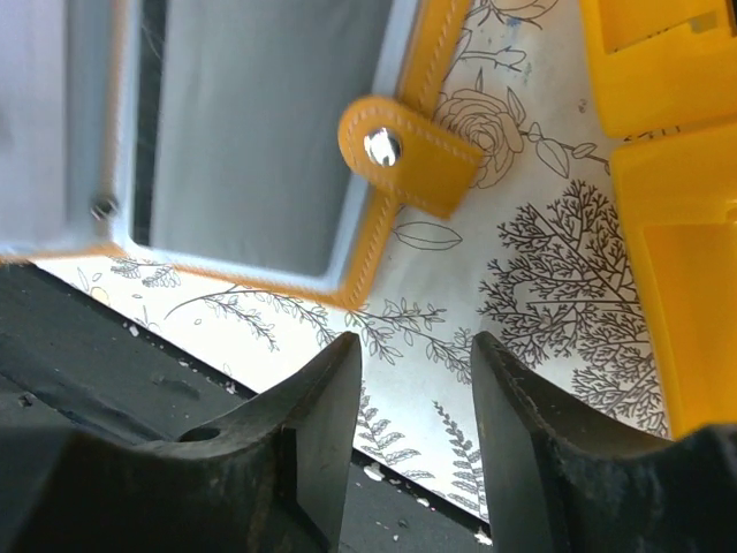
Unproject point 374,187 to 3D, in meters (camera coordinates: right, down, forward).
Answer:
(0.002, -0.024, 0.137)

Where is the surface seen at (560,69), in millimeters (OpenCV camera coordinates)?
(49, -53, 122)

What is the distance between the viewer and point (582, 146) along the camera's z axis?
0.409 feet

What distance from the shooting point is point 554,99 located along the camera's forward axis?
0.409ft

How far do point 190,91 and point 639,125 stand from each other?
0.102 m

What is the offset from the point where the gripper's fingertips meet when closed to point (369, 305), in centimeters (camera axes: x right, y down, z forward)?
(-1.4, -1.0, 1.6)

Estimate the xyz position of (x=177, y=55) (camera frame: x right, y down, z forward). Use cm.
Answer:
(-4.5, -5.2, 12.2)

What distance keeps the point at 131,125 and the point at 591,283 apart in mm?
126

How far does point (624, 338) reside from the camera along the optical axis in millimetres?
132

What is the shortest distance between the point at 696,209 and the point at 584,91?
56 millimetres

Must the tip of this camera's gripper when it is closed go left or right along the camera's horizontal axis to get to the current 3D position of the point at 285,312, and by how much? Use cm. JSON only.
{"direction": "left", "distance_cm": 4.3}

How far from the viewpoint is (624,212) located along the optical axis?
9.4 centimetres

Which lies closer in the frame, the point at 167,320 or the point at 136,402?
the point at 167,320

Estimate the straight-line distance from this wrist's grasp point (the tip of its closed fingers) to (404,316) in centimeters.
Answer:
1.3

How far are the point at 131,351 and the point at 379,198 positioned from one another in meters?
0.138

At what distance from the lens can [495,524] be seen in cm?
10.5

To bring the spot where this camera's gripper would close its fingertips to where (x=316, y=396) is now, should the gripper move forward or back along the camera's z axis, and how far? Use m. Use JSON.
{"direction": "back", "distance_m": 0.054}

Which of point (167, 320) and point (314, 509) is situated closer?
point (314, 509)

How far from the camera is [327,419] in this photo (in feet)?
0.323

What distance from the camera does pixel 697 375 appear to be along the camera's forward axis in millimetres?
92

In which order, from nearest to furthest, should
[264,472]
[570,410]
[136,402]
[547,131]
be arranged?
[264,472], [570,410], [547,131], [136,402]

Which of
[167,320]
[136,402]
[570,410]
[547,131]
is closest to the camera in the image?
[570,410]

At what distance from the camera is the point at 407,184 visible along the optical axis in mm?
130

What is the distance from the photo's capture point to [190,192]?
0.136 metres

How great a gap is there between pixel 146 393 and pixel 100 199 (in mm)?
109

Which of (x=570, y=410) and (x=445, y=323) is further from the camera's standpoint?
(x=445, y=323)

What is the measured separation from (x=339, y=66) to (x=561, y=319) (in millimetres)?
91
